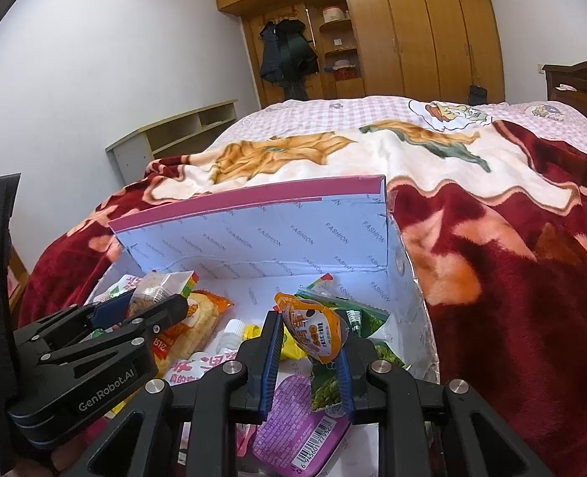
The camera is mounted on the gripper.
Check the photo: how much farther is the surface at column 265, row 67 than the surface at column 415, row 177, in meters?
The distance from the camera to the surface at column 265, row 67 exceeds that to the surface at column 415, row 177 by 2.45m.

Check the photo: how much farther is the surface at column 340, row 77 than the surface at column 296, row 442, in meters?
The distance from the camera to the surface at column 340, row 77 exceeds that to the surface at column 296, row 442 by 2.46m.

Check the photo: how much farther is the surface at column 330, row 75 than the surface at column 378, row 387, in meters?
The distance from the camera to the surface at column 330, row 75 exceeds that to the surface at column 378, row 387 by 2.61m.

In three-dimensional space, how far apart are the surface at column 296, row 442 and the surface at column 330, row 75, in meters?
A straight line from the surface at column 296, row 442 to the surface at column 330, row 75 would be 3.36m long.

Determine whether the surface at column 255, row 73 is positioned at a distance of less than 6.8m from the camera. Return a boolean.
True

